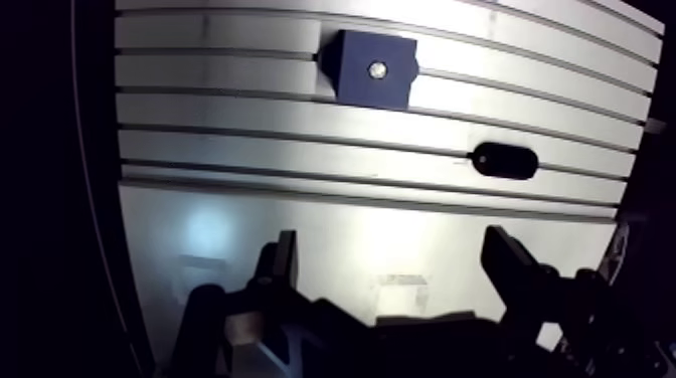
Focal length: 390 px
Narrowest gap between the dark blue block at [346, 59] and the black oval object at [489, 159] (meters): 0.137
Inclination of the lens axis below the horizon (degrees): 68
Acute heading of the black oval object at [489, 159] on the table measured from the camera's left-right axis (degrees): 0
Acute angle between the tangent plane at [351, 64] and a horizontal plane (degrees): 1
